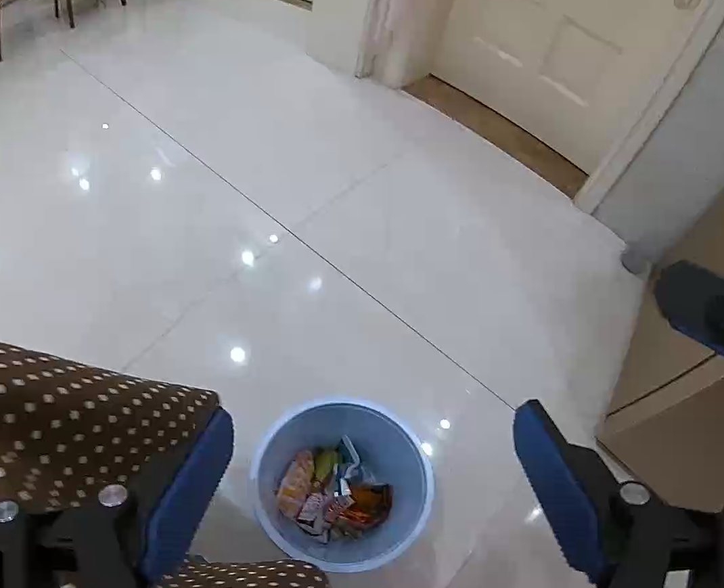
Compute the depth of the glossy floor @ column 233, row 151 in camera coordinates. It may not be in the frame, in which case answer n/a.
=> 1185 mm
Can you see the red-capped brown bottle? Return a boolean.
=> false
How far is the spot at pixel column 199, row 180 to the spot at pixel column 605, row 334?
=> 1232 mm
